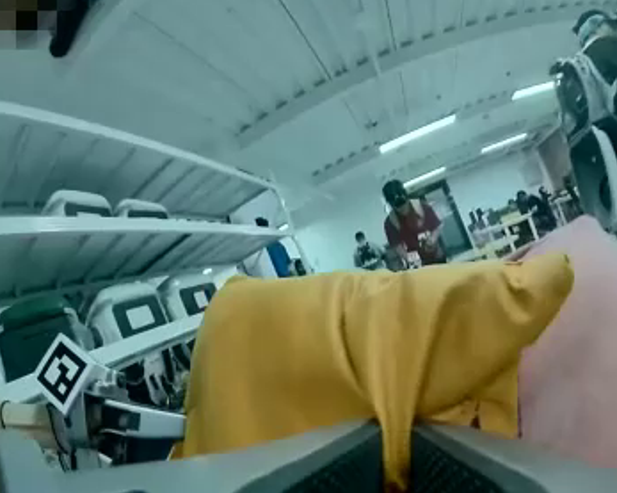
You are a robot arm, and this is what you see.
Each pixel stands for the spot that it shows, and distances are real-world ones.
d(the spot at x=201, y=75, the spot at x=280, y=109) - 3.1 ft.
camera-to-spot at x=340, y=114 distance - 11.0 ft.
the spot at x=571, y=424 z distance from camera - 0.4 ft.
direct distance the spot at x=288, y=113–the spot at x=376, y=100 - 3.8 ft.
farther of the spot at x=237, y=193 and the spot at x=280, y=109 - The spot at x=280, y=109.
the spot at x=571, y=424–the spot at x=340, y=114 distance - 12.3 ft.
